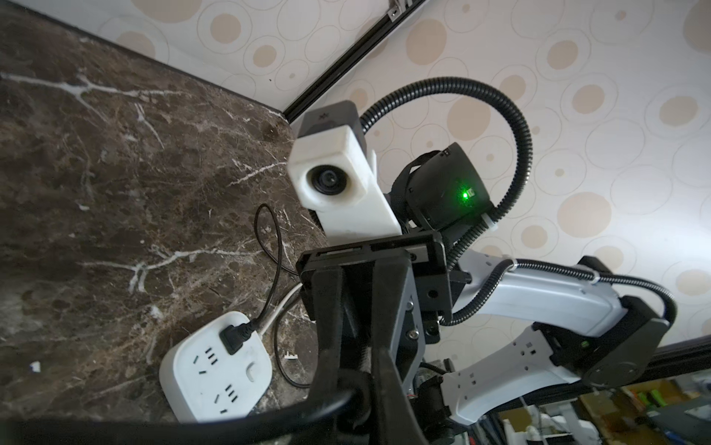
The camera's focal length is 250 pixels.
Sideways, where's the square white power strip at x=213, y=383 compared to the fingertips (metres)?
Left: 0.139 metres.
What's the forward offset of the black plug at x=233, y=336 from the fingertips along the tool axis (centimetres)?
Approximately 13.2 centimetres.
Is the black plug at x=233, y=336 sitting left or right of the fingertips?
Left.
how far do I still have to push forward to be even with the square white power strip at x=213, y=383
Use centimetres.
Approximately 9.1 centimetres.
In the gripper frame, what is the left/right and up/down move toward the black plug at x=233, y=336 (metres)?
Left: 0.133 metres / down: 0.144 metres.
